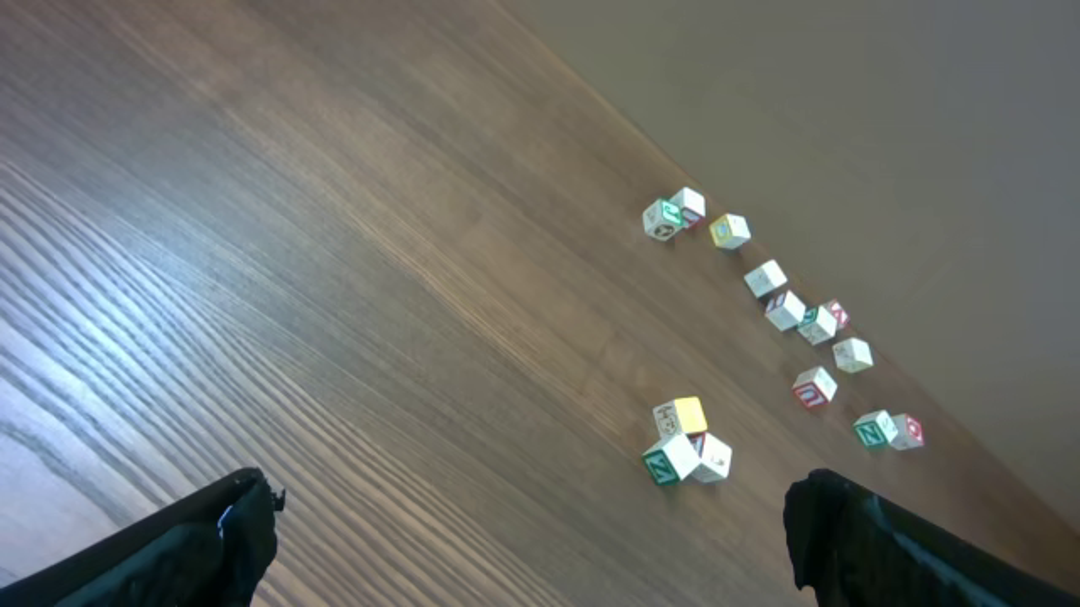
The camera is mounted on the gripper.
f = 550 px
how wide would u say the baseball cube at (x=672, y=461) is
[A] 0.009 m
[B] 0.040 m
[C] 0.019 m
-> [B]
